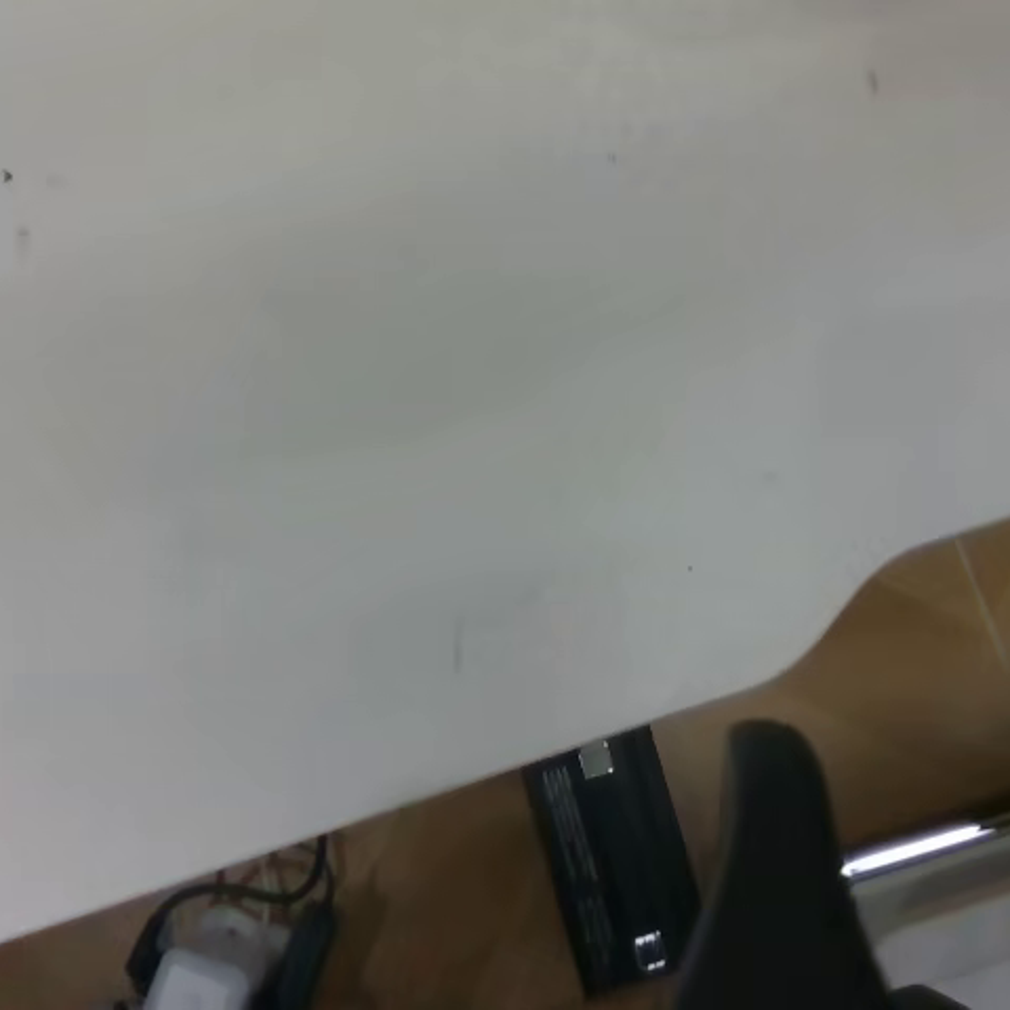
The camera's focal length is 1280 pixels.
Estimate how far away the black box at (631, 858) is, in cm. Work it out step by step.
True size ≈ 10.9 cm
Edge pixels: (552, 882), (685, 843)
Size in pixels = sqrt((685 - 552)^2 + (882 - 843)^2) = 139 px
Distance = focal length * true size / size in pixels = 1280 * 10.9 / 139 = 100.4 cm
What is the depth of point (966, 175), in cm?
41.5
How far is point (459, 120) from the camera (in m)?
0.418
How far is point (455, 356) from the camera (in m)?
0.407
